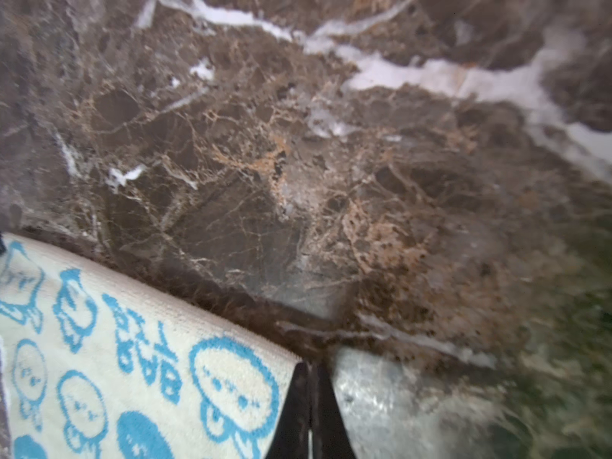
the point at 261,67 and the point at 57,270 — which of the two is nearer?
the point at 261,67

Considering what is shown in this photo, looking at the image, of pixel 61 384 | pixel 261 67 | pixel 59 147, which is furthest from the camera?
pixel 61 384

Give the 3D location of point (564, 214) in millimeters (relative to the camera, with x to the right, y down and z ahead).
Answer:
(75, -4, 74)

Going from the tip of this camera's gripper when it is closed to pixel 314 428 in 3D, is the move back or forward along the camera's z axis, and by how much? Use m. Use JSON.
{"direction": "back", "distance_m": 0.029}

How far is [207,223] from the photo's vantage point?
12.3 centimetres

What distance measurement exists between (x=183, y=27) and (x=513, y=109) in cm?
13.1

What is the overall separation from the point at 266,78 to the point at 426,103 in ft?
0.200

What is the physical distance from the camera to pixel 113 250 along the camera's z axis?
0.497ft

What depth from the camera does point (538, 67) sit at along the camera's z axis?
2.84 inches

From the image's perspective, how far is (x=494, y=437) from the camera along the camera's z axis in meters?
0.089

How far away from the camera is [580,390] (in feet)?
0.257

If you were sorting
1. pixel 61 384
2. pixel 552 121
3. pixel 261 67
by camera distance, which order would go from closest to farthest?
pixel 552 121 < pixel 261 67 < pixel 61 384

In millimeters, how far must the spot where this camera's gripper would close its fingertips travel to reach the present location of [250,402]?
42

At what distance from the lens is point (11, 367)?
0.205 m

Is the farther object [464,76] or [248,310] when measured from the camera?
[248,310]

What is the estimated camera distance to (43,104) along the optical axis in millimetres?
157

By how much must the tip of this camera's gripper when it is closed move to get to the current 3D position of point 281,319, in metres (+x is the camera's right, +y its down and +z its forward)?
(-0.011, -0.013, 0.021)

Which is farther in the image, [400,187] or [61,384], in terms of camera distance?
[61,384]

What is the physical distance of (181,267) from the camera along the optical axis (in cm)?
13.3

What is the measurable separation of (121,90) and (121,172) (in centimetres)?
3.9

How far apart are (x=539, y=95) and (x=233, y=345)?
5.45 inches

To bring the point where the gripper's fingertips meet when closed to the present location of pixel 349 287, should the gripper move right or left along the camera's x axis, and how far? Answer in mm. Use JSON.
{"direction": "right", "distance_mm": 17}

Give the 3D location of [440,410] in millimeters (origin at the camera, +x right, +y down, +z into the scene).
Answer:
(50, 63, 95)

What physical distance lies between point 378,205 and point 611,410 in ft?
0.296

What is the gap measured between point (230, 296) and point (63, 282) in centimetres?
12.1

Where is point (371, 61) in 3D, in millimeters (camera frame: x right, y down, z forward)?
(23, -54, 88)

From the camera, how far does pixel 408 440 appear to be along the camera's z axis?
0.330ft
